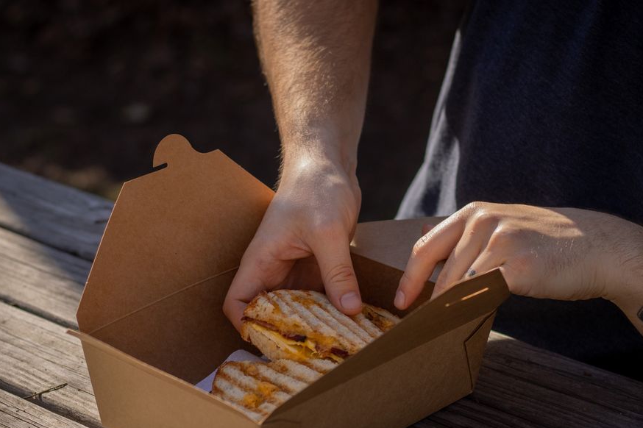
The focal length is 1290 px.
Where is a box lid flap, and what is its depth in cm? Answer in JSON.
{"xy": [414, 331], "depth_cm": 85.0}
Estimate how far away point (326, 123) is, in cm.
114.9
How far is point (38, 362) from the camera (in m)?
0.983
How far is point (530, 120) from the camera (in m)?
1.187
